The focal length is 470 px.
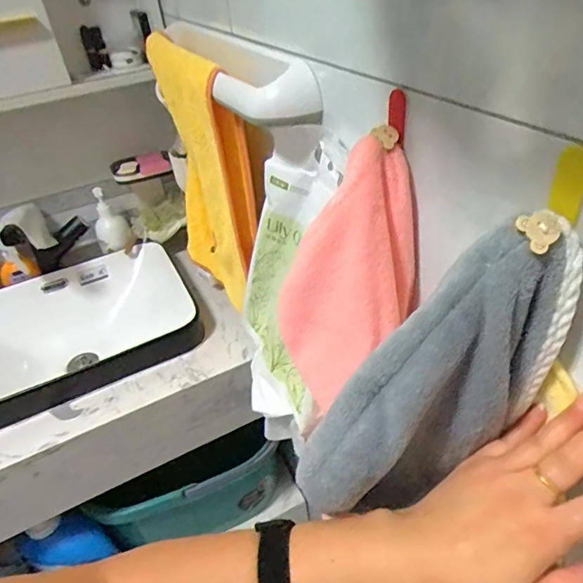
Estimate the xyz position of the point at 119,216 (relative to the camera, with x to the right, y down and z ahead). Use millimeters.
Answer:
(-338, -147, 927)

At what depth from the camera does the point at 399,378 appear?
0.904 ft

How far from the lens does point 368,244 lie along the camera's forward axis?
1.133 ft

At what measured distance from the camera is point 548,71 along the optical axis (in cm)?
23.0

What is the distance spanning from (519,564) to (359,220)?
9.11 inches

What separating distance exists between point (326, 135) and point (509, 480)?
0.311m

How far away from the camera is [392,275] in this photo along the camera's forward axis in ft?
1.186

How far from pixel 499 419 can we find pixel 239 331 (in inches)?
22.30

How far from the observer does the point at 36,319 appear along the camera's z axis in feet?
2.741

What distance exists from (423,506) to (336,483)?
6.4 cm

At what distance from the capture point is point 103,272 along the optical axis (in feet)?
2.970

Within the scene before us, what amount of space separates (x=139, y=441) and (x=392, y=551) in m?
0.554

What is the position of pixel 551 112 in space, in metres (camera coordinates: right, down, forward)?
(0.130, -0.089, 0.235)

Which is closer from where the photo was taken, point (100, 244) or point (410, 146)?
point (410, 146)

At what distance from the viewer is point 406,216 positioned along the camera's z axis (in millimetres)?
354

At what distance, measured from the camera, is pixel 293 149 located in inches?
18.12

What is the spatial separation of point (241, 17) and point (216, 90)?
83 mm

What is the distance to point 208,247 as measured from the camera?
81.4 cm

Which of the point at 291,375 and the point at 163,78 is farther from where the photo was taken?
the point at 163,78

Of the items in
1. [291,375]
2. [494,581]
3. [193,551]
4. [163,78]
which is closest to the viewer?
[494,581]

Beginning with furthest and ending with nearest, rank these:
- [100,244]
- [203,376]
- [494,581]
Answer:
[100,244] > [203,376] > [494,581]

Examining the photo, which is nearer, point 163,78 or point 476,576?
point 476,576

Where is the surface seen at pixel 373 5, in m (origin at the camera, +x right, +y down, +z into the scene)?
(0.057, -0.198, 0.326)
